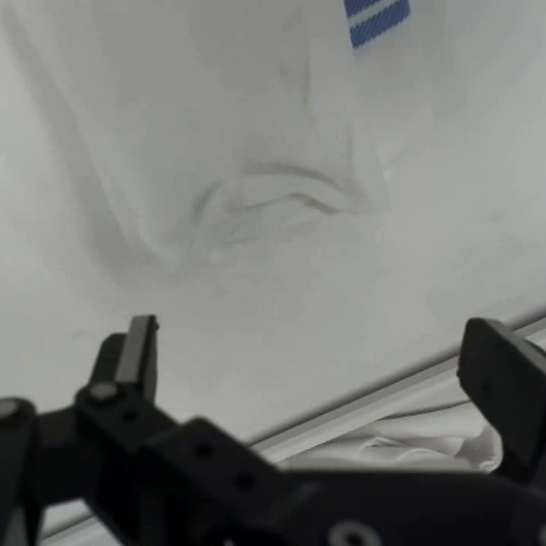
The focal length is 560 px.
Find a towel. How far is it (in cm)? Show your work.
Location: (209, 86)
Opposite edges: (81, 138), (354, 76)
Apparent span = √((354 - 81)² + (138 - 76)²) = 280 px
True span ≈ 15.6 cm
Distance = focal length × true span / apparent span = 560 × 15.6 / 280 = 31.2 cm
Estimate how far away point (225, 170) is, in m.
0.33
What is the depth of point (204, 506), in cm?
8.5
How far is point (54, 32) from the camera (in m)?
0.28
